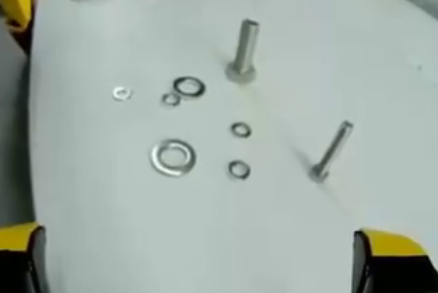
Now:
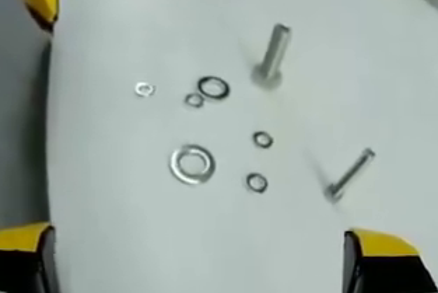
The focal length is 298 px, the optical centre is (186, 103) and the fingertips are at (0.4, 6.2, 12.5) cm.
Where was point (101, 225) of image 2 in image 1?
[87, 222]
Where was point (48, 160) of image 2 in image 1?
[31, 165]
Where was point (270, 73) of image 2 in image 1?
[244, 68]
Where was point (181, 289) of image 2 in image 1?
[172, 279]
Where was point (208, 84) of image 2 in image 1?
[184, 84]
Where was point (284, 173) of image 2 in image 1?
[266, 159]
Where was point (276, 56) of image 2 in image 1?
[247, 50]
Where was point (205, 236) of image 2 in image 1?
[191, 224]
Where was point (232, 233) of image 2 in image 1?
[219, 219]
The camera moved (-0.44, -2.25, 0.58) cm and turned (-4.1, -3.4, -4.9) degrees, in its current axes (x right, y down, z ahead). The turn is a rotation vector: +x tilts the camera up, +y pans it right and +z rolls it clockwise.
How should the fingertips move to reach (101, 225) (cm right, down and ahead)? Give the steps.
In image 1: (87, 222)
Lens distortion: noticeable, but triangulation still works here
Corrected for the turn = (87, 222) rotated by (4.1, 3.4, 4.9) degrees = (100, 188)
Disparity in y = 188 - 225 = -37 px
Pixels from centre = 188 - 103 = 85 px
Depth = (focal length × move down - pixels from centre × move ahead) / disparity = (298 × (-2.25) - 85 × 0.58) / (-37) = (-670.5 - 49.3) / (-37) = -719.8 / (-37) = 19.5 cm
Right of the camera ≈ -6.1 cm
Down from the camera ≈ 8.7 cm
From the fingertips = (right, down, depth) - fingertips = (-6.1, 8.7, 19.5) - (0.4, 6.2, 12.5) = (-6.5, 2.5, 7.0) cm
Would closing now pinch that exact spot? no
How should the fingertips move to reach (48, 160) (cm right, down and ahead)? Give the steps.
In image 1: (31, 165)
Lens distortion: noticeable, but triangulation still works here
Corrected for the turn = (31, 165) rotated by (4.1, 3.4, 4.9) degrees = (51, 129)
Disparity in y = 129 - 160 = -31 px
Pixels from centre = 129 - 103 = 26 px
Depth = (focal length × move down - pixels from centre × move ahead) / disparity = (298 × (-2.25) - 26 × 0.58) / (-31) = (-670.5 - 15.08) / (-31) = -685.58 / (-31) = 22.1 cm
Right of the camera ≈ -11.3 cm
Down from the camera ≈ 4.6 cm
From the fingertips = (right, down, depth) - fingertips = (-11.3, 4.6, 22.1) - (0.4, 6.2, 12.5) = (-11.7, -1.6, 9.6) cm
Would closing now pinch that exact spot? no
